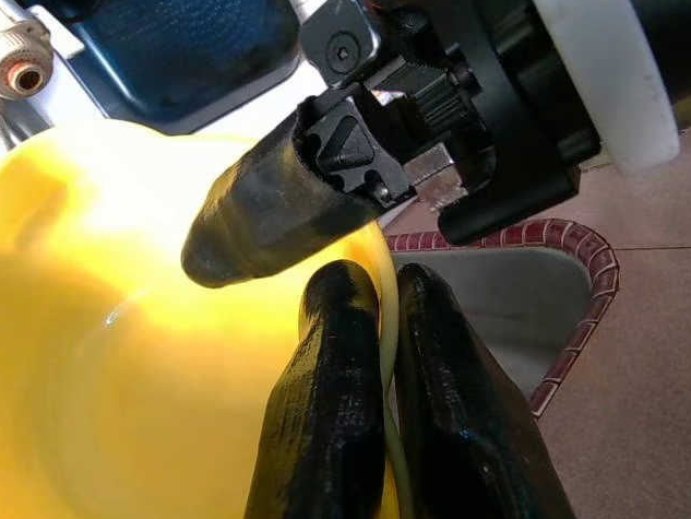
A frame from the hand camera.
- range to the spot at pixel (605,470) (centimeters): 15.8
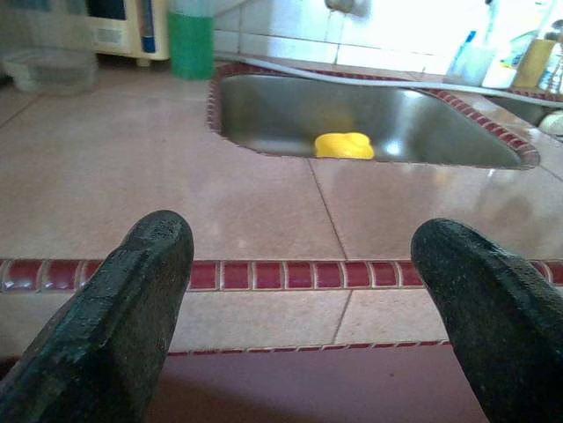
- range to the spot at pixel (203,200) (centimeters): 27.2
